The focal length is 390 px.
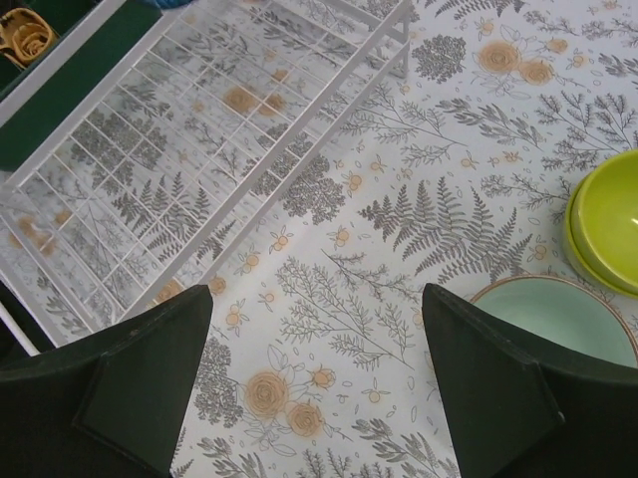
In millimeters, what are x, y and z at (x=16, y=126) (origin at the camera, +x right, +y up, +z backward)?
(-352, 135, -450)

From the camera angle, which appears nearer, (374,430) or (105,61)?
(374,430)

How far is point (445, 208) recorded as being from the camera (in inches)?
14.62

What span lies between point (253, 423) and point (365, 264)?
0.176 meters

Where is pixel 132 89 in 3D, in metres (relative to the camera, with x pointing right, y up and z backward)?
(-0.239, 0.197, -0.496)

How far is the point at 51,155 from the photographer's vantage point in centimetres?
48.2

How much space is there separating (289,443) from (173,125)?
0.369 meters

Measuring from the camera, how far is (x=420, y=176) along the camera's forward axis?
0.385m

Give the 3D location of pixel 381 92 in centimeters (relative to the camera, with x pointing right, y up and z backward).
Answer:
(6.7, 16.4, -42.3)

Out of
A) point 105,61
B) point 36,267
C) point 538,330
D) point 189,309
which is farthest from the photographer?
point 105,61

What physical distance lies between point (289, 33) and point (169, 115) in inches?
6.91

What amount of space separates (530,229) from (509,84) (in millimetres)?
157

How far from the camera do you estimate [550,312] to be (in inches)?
11.48

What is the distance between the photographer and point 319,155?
41.4 centimetres

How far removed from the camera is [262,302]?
38.0 centimetres

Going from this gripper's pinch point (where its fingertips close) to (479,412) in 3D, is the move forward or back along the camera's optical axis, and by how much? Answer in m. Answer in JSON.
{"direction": "back", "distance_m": 0.053}

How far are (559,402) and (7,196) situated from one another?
1.993 ft

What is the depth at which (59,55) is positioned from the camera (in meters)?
0.391

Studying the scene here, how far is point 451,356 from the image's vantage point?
117mm

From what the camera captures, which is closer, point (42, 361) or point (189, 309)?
point (42, 361)

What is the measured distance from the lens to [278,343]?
36.5cm

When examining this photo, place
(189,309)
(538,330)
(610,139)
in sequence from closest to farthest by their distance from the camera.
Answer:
(189,309) < (538,330) < (610,139)

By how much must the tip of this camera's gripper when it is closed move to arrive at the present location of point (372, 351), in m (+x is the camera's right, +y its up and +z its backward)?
(0.048, -0.076, -0.198)

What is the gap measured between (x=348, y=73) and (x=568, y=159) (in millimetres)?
222

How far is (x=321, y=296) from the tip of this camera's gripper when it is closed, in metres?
0.223

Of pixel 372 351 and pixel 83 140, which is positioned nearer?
pixel 372 351

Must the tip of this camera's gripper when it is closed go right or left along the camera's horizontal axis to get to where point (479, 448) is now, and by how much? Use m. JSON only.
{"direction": "right", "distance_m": 0.041}
